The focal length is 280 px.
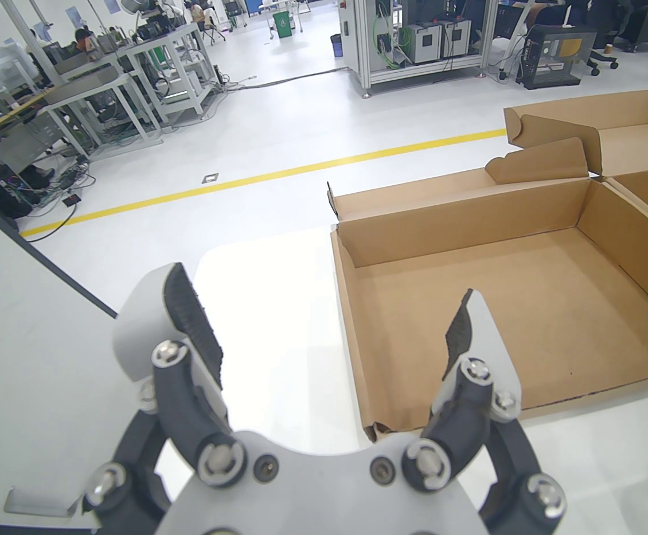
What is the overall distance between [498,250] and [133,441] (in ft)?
1.279

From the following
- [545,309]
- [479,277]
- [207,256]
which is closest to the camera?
[545,309]

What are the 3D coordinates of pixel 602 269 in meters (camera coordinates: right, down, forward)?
(0.315, 0.002, 0.295)

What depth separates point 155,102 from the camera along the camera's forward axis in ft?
8.528

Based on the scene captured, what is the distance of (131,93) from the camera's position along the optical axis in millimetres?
2478

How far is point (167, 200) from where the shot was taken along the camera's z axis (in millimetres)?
1859

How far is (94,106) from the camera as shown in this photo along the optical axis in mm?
2715

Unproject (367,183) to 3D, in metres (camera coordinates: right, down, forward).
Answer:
(0.254, -0.495, 1.629)

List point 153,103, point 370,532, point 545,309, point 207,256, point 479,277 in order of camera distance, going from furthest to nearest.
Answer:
point 153,103, point 207,256, point 479,277, point 545,309, point 370,532

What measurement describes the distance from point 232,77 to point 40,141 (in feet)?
7.573

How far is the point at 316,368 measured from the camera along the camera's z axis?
28.0 centimetres

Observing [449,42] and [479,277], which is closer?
[479,277]

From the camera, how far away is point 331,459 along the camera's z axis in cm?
5.9

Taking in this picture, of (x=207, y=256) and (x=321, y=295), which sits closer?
(x=321, y=295)

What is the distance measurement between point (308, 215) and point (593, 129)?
1.268m

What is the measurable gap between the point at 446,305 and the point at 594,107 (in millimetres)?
513

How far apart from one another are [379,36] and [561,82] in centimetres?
153.1

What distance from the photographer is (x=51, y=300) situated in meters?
0.411

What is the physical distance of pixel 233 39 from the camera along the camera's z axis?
505.1 cm

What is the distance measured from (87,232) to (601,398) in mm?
2434

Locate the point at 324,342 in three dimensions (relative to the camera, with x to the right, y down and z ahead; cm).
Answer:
(0.1, 8.2, 29.9)

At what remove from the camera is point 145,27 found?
7.665 feet

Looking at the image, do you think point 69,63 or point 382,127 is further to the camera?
point 69,63
